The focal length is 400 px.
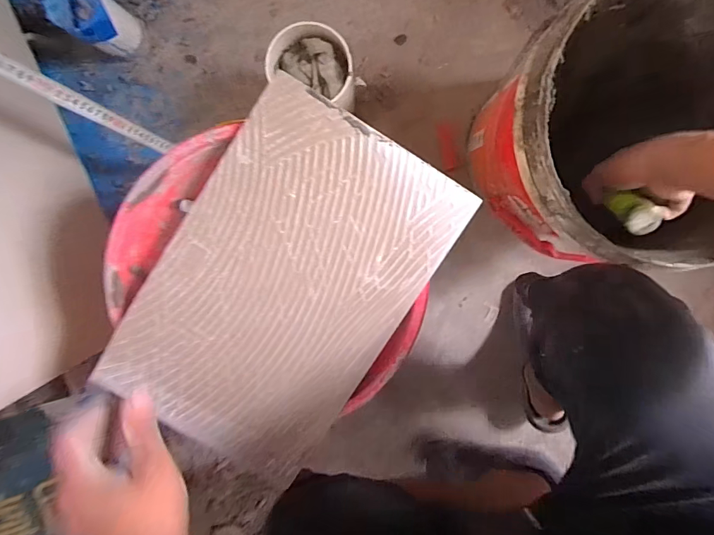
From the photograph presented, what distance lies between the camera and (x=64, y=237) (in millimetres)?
692

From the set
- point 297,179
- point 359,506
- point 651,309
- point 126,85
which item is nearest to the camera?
point 651,309

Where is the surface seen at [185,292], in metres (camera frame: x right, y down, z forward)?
(-0.161, 0.022, 0.391)

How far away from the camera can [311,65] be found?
51.5 centimetres

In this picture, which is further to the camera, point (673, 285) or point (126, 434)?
point (673, 285)

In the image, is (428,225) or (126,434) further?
(428,225)

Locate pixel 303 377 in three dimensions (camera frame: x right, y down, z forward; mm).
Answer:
(-52, 107, 408)

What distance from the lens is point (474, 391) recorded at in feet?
2.610

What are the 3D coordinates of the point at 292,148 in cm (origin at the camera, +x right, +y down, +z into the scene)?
(-5.8, -10.9, 36.6)

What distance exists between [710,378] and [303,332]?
0.332m

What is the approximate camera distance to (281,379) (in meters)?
0.407

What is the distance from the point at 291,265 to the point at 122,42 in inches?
21.26

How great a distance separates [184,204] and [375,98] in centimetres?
43.0

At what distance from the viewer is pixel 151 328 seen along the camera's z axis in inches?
15.50

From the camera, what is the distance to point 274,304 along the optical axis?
39.3 cm

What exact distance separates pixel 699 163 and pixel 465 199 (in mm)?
216

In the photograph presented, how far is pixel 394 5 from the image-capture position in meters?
0.675

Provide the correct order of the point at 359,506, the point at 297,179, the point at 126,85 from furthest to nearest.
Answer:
the point at 126,85
the point at 359,506
the point at 297,179

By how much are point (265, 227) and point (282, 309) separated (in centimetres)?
8.0

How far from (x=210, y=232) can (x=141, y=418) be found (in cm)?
16.0

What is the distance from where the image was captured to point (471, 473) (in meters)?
0.746

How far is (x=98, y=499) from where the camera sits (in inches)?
11.56

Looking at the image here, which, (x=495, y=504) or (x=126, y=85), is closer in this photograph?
(x=495, y=504)
